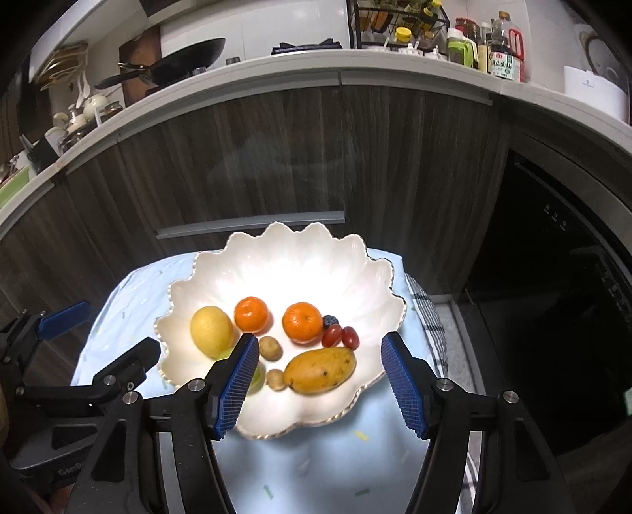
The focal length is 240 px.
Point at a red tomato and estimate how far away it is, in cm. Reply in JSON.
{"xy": [350, 336], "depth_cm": 26.3}
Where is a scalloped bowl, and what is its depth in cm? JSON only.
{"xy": [284, 266], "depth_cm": 35.9}
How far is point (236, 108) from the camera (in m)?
0.411
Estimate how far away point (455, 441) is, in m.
0.048
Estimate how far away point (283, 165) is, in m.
0.511
